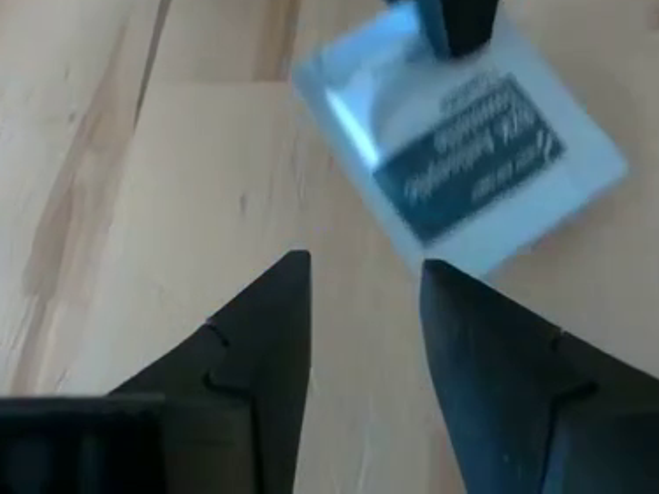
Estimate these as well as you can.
Tell me how wide the white towelette packet at (475, 153) is. Tell me briefly. Answer: About 4.8 centimeters across.
How far into the scene is the white towelette packet at (475, 153), counting from the camera? Tell me briefly. Answer: It's about 11.7 centimeters away.
